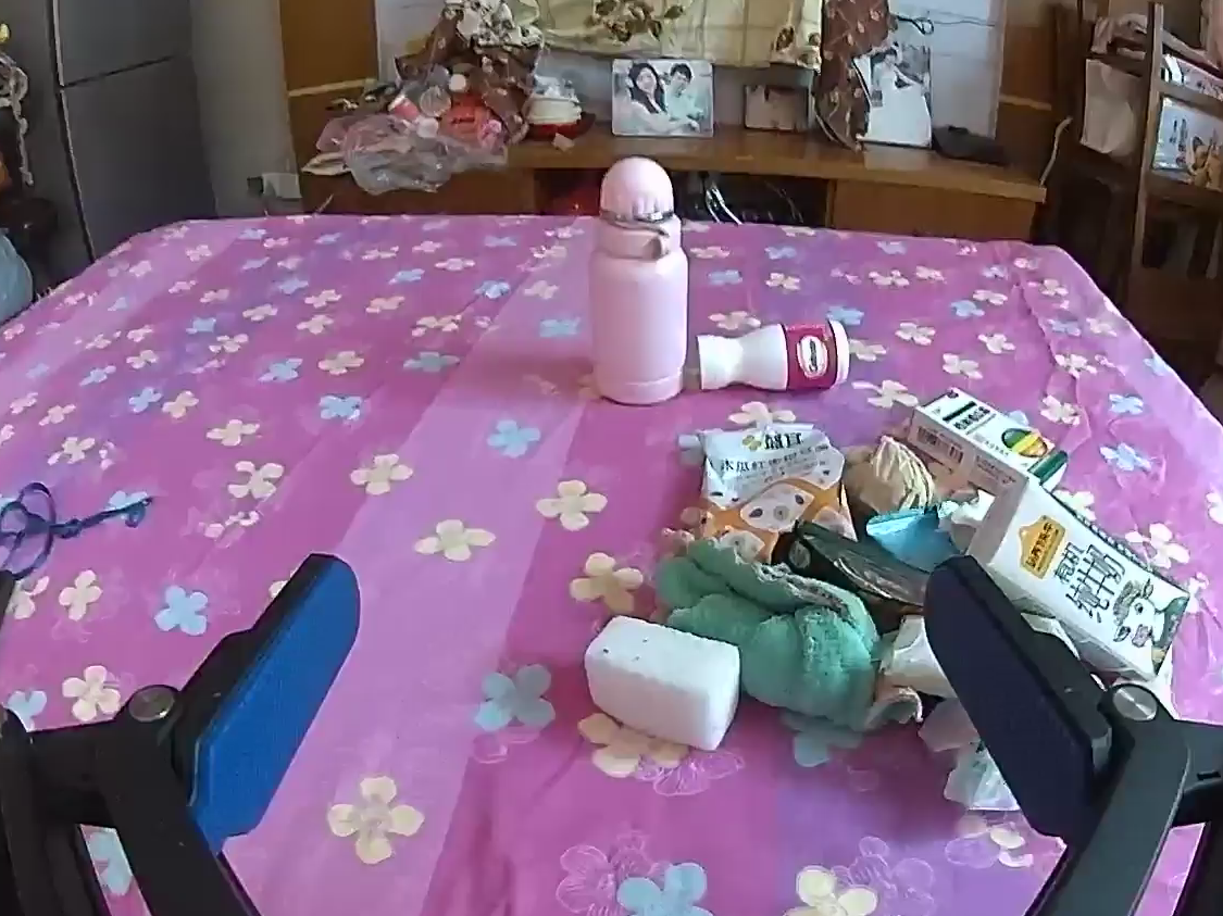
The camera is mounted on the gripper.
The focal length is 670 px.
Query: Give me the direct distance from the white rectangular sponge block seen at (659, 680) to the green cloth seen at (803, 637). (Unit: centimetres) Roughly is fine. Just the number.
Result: 6
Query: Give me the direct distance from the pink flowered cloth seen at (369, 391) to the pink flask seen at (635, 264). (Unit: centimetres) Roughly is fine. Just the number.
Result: 24
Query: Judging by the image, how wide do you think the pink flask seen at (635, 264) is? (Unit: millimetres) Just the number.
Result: 65
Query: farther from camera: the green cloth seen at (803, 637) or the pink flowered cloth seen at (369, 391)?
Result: pink flowered cloth
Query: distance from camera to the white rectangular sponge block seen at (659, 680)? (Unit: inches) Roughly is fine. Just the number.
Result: 9
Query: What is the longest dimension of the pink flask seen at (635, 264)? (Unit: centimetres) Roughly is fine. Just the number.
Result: 17
